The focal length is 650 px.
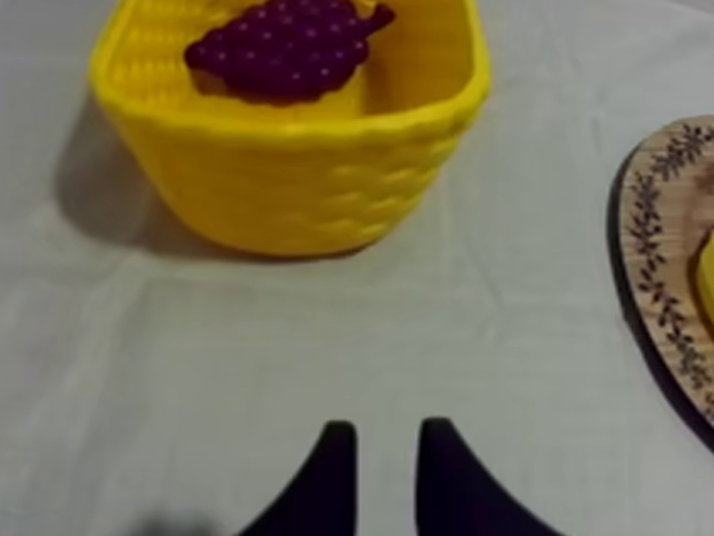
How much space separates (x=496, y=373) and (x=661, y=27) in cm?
40.0

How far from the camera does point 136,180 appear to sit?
0.39m

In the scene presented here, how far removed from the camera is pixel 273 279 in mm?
354

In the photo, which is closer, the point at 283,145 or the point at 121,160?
the point at 283,145

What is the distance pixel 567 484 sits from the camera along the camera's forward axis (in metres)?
0.29

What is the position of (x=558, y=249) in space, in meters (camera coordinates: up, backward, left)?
(0.011, -0.376, -0.120)

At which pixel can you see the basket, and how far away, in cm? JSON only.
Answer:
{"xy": [294, 178], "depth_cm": 28.0}

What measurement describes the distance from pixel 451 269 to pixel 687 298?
148 millimetres

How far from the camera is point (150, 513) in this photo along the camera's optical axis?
278mm

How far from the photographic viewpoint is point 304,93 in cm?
41.0

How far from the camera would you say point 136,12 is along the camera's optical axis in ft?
1.08

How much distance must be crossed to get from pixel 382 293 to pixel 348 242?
0.109 ft

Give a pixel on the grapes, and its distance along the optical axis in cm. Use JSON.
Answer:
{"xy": [286, 46], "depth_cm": 39.3}

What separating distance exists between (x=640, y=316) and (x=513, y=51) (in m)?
0.24

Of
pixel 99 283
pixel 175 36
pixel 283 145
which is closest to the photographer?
pixel 283 145

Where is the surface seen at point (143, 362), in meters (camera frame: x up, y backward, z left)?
(-0.048, -0.322, 0.111)

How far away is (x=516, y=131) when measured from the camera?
0.43 m

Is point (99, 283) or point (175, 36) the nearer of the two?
point (99, 283)

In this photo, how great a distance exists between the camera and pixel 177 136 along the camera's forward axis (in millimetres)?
260
